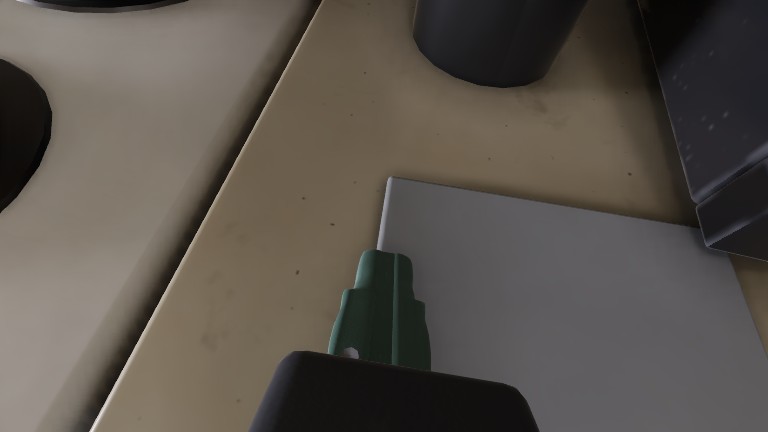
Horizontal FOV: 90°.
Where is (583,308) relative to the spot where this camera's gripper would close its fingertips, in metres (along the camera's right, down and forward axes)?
(0.099, 0.023, 0.025)

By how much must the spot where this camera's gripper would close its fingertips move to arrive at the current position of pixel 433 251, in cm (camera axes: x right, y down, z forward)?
(2.6, -0.5, 3.3)

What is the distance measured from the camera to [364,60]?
28.7 centimetres

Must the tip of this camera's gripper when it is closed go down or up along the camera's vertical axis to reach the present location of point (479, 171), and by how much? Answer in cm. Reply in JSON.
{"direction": "up", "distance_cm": 5.1}

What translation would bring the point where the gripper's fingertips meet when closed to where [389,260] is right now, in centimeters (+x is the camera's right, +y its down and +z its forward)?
(0.2, -0.5, -1.1)

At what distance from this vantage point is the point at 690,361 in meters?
0.18

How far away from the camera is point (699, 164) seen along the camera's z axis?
228mm

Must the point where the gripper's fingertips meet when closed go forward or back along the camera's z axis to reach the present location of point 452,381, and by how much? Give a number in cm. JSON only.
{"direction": "back", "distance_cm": 12.0}

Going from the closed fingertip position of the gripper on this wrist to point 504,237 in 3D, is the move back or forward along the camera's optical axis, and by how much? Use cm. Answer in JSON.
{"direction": "forward", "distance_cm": 4.2}

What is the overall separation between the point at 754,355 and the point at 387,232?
0.623 feet

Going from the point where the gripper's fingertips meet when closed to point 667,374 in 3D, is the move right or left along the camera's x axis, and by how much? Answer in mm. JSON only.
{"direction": "right", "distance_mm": 132}

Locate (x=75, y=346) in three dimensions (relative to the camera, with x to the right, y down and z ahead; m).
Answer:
(-0.138, 0.058, 0.172)

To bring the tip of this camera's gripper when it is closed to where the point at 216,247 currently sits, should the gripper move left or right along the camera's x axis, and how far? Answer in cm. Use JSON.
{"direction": "left", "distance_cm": 8.7}

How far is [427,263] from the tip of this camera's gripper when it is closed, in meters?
0.04

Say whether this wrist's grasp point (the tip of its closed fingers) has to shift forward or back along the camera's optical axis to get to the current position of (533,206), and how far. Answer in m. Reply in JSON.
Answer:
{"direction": "forward", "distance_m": 0.055}

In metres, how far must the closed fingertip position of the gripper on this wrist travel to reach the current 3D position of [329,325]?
0.04

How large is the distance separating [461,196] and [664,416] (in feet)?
0.45

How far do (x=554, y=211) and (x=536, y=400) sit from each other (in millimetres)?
104

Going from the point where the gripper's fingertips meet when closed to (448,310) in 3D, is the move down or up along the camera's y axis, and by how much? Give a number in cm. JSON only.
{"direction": "down", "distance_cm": 2.2}

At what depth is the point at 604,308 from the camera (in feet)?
0.63
